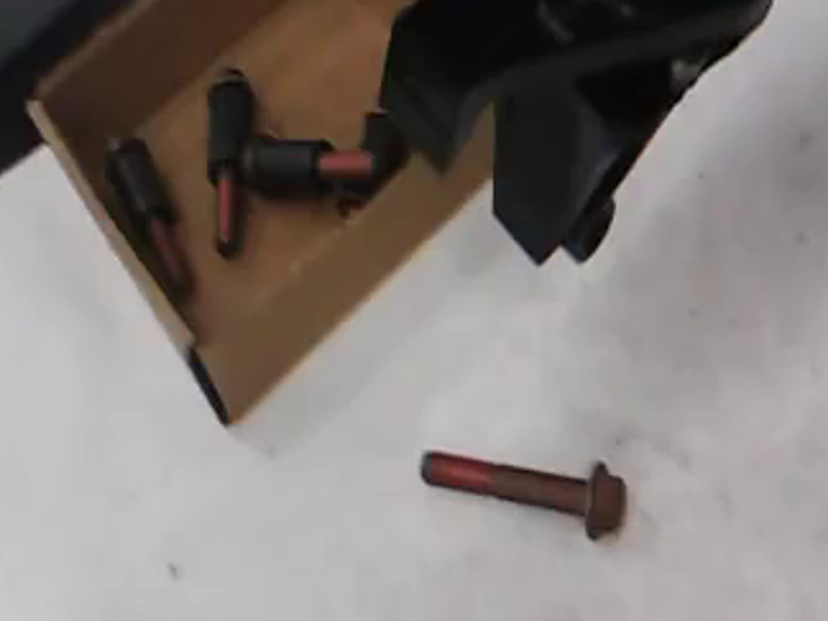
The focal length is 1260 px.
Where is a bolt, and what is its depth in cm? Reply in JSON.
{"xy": [522, 489], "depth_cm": 37.8}
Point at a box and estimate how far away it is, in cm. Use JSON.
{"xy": [284, 336], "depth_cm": 41.1}
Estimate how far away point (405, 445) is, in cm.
40.4
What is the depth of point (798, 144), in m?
0.432
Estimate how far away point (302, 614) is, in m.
0.381
